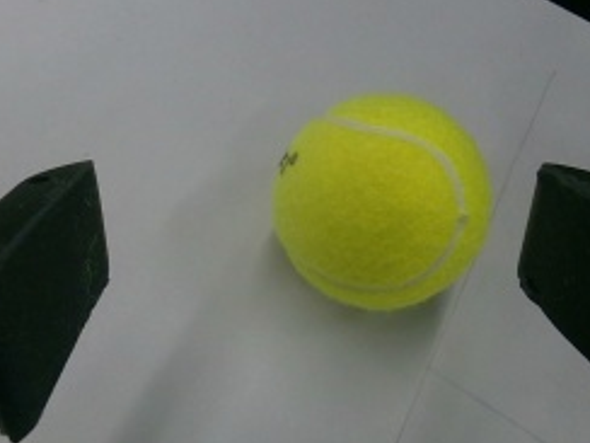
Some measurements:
the ball grasp width - 6.3 cm.
